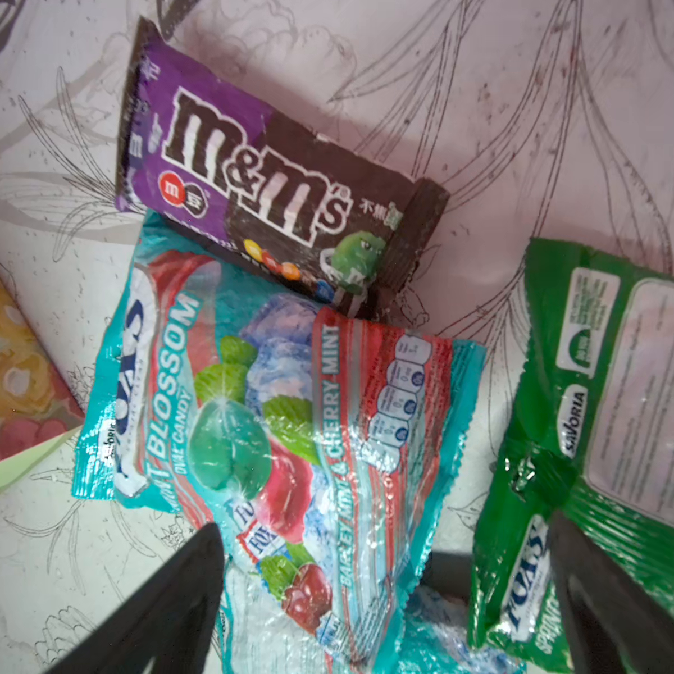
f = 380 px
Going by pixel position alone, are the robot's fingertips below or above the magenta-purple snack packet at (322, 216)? Below
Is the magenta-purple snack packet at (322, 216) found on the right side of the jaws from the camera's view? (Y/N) N
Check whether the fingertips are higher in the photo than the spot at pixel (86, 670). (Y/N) Y
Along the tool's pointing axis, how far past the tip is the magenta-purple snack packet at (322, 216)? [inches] Roughly 2.6in
